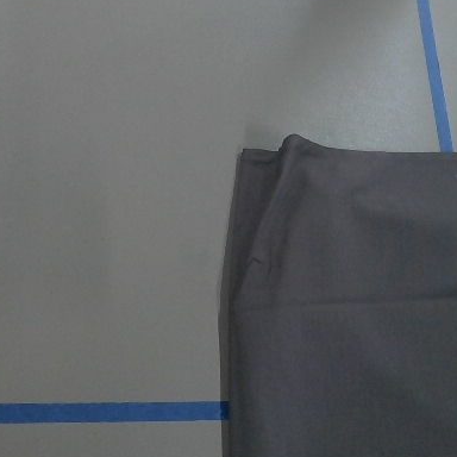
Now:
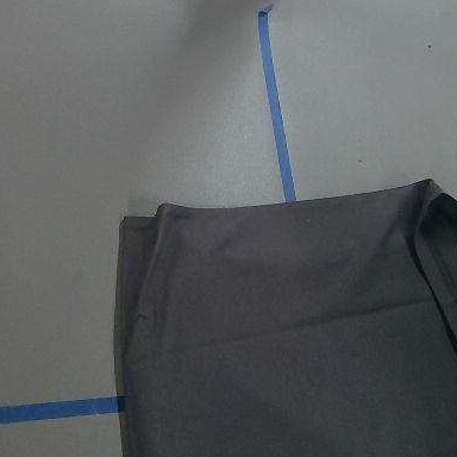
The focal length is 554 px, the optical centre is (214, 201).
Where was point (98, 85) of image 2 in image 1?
[228, 36]
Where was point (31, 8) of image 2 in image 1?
out of view
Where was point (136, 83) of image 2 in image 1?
[271, 36]
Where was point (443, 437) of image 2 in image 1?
out of view
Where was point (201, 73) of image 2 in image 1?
[347, 24]
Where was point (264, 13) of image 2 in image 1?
out of view
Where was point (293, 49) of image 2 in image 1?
out of view
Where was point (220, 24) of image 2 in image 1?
out of view
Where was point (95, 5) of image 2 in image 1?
out of view
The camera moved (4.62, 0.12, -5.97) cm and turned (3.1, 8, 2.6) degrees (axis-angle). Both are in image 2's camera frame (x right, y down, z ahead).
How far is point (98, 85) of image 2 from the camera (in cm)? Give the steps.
Match in image 1: (228, 36)
Lens distortion: small
Corrected for the turn = (228, 36) rotated by (-3.1, -8, -2.6) degrees = (144, 68)
Disparity in x = 144 - 98 = 46 px
Pixels from centre = 144 - 214 = -70 px
Depth = (focal length * move right - pixels from centre * move ahead) / disparity = (554 * 4.62 - (-70) * (-5.97)) / 46 = (2559.48 - 417.9) / 46 = 2141.58 / 46 = 46.6 cm
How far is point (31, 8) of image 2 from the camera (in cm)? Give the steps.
Match in image 1: out of view, so can't triangulate
Depth by eye ~ 47.2 cm
